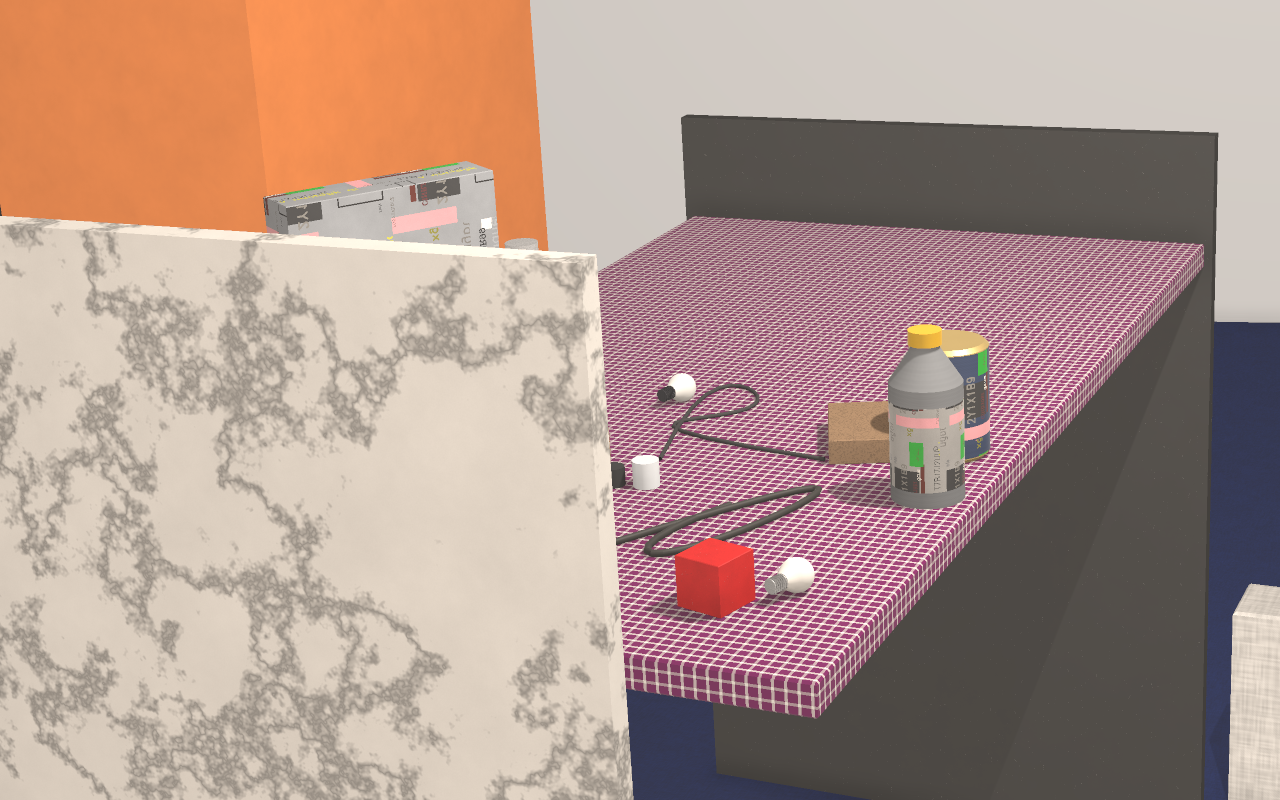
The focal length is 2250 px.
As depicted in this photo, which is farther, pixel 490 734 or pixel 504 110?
pixel 504 110

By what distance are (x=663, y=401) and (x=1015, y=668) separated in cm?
98.8

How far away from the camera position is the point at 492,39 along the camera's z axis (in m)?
3.300

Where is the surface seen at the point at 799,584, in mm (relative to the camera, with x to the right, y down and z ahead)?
(128, 148, 1807)

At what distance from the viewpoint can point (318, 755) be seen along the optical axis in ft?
4.706

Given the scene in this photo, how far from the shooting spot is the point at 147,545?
144.3 centimetres

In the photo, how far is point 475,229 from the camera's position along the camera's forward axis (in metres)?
2.061

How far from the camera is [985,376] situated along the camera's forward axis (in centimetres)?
206.9

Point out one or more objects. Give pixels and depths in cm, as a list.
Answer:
- cap [646, 472]: 206.0 cm
- bulb [791, 577]: 180.4 cm

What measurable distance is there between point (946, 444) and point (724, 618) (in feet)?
0.989

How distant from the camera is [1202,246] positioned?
9.052 feet

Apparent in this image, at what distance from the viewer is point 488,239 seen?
2.071 m

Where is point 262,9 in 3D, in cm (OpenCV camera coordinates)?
(-46.7, -48.3, 278.3)

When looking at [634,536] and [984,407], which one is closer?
[634,536]

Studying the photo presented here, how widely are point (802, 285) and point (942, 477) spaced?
756mm

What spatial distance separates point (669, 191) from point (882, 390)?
3.310 meters

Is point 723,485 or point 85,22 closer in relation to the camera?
point 723,485

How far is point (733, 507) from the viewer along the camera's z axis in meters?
2.000
